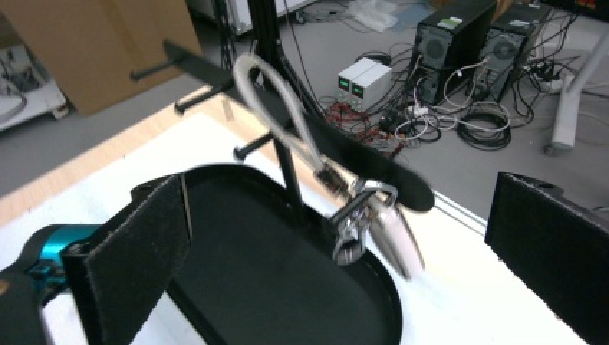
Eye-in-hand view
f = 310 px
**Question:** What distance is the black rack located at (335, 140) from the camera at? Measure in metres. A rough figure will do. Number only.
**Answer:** 0.16

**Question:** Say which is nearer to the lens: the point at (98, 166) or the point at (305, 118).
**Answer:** point at (305, 118)

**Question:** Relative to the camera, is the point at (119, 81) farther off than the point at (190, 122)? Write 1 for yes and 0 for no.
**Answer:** 1

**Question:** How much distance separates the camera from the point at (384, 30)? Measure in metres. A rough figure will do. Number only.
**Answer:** 2.03

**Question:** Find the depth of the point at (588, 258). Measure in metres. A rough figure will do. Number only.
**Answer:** 0.06

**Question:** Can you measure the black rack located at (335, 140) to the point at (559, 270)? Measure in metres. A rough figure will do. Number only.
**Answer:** 0.11

